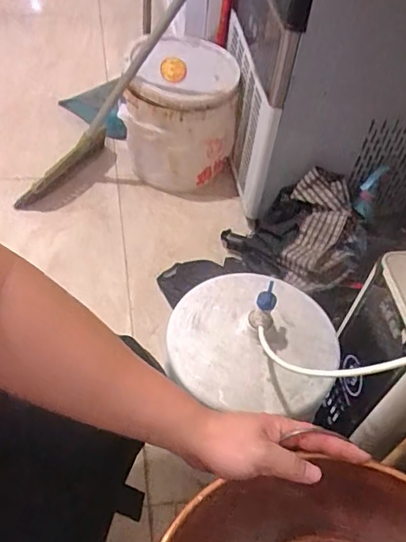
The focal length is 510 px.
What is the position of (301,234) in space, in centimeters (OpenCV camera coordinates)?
(19.5, -6.8, 105.7)

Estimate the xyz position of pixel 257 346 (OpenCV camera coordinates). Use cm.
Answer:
(6.6, 9.2, 62.0)

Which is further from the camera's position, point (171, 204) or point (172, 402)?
point (171, 204)

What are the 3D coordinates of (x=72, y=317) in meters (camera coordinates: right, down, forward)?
(-0.107, 0.038, 0.413)

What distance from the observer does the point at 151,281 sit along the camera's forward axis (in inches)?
43.47

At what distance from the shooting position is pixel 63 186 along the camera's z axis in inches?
48.22

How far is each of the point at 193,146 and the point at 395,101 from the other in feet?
1.34

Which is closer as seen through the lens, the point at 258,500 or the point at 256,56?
the point at 258,500

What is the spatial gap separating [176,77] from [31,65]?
615mm

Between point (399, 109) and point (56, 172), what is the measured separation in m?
0.75

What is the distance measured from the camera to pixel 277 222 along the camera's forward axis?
1.16 m

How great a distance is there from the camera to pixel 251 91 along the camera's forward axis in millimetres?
1134

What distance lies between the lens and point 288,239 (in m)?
1.07

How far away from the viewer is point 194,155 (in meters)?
1.20

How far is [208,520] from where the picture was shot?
1.531 feet

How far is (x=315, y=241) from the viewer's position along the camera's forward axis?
1061mm

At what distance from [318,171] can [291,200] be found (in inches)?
2.98

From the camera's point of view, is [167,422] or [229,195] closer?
[167,422]

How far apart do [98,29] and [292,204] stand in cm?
100.5

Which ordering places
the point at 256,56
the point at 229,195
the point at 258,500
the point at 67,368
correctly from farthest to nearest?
the point at 229,195 > the point at 256,56 > the point at 258,500 > the point at 67,368

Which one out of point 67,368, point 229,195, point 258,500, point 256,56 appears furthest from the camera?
point 229,195

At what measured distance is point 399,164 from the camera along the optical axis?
117.3cm

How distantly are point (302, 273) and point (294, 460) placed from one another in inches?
23.63
